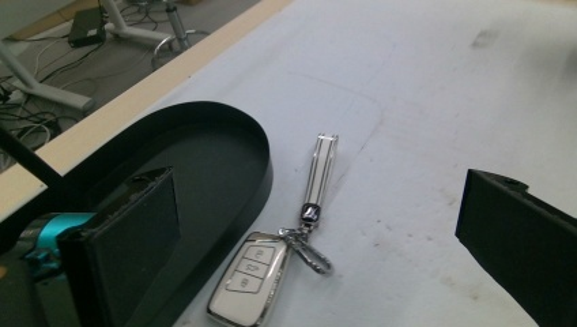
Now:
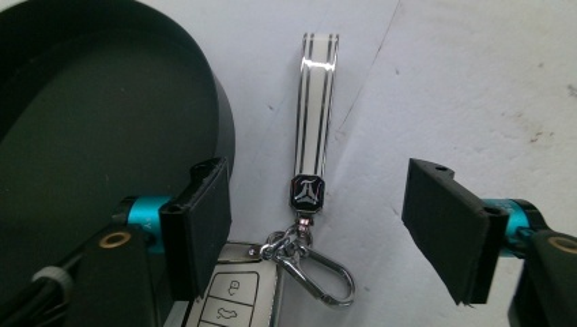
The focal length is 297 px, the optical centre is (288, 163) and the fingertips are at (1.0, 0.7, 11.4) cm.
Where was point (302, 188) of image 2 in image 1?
[307, 209]
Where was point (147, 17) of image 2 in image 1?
[239, 117]
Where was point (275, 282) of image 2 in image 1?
[284, 254]
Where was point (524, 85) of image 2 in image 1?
[445, 174]
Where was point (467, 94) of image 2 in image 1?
[411, 175]
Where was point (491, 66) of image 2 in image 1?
[426, 162]
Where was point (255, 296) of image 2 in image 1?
[271, 260]
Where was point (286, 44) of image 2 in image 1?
[309, 140]
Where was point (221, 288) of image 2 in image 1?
[251, 253]
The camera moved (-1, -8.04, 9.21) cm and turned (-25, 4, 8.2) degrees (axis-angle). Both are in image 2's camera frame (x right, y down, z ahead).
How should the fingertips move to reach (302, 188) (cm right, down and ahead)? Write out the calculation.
In image 1: (307, 209)
Lens distortion: small
Without the rotation = (307, 209) rotated by (25, -4, -8.2) degrees = (283, 75)
Disparity in y = 75 − 188 = -113 px
Pixels from centre = 75 − 163 = -88 px
Depth = (focal length × move down − pixels from centre × move ahead) / disparity = (297 × (-8.04) − (-88) × 9.21) / (-113) = (-2387.88 − (-810.48)) / (-113) = -1577.4 / (-113) = 14.0 cm
Right of the camera = (x − centre x) × depth / focal length = (302 − 288) × 14.0 / 297 = 0.7 cm
Down from the camera = (y − centre y) × depth / focal length = (188 − 163) × 14.0 / 297 = 1.2 cm
Offset = (right, down, depth) − fingertips = (0.7, 1.2, 14.0) − (1.0, 0.7, 11.4) = (-0.3, 0.5, 2.6) cm
Between the fingers? no
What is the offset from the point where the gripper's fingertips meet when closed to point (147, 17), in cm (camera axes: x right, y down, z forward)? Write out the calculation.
In image 1: (239, 117)
Lens distortion: small
Without the rotation = (239, 117) rotated by (25, -4, -8.2) degrees = (188, -26)
Disparity in y = -26 − 17 = -43 px
Pixels from centre = -26 − 163 = -189 px
Depth = (focal length × move down − pixels from centre × move ahead) / disparity = (297 × (-8.04) − (-189) × 9.21) / (-43) = (-2387.88 − (-1740.69)) / (-43) = -647.19 / (-43) = 15.1 cm
Right of the camera ≈ -7.3 cm
Down from the camera ≈ -7.5 cm
Offset = (right, down, depth) − fingertips = (-7.3, -7.5, 15.1) − (1.0, 0.7, 11.4) = (-8.3, -8.2, 3.7) cm
Between the fingers? no
